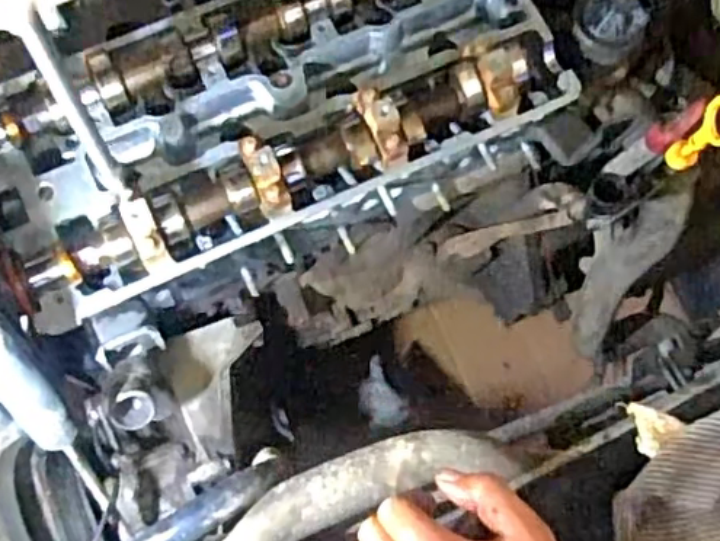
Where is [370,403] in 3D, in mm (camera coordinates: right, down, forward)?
(13, 174, 1077)

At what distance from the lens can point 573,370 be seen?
4.302 ft

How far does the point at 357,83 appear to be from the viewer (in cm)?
66.9

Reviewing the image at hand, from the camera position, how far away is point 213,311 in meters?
0.771

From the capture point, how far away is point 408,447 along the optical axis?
56.4 cm

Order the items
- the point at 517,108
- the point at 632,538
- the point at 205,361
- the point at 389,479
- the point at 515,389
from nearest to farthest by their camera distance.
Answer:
the point at 632,538, the point at 389,479, the point at 517,108, the point at 205,361, the point at 515,389

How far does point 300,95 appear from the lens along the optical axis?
0.631 m

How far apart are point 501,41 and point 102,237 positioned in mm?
337

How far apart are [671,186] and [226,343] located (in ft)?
1.368

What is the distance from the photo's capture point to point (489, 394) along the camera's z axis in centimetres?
132.7

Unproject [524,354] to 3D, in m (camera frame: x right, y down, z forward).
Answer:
(0.259, 0.132, 1.313)

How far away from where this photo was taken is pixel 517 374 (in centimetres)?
131.9

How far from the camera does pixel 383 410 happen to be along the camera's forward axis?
1.076m

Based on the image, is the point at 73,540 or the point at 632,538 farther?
the point at 73,540

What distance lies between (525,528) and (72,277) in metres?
0.339

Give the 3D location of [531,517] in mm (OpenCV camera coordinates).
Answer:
(94, 135, 454)

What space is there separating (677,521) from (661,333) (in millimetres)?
559

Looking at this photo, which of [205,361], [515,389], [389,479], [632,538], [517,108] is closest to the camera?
[632,538]

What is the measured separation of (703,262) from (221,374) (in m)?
0.592

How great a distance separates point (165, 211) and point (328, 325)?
372 millimetres

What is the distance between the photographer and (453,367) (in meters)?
1.318

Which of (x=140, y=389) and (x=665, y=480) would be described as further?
(x=140, y=389)

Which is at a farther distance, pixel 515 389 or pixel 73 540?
pixel 515 389
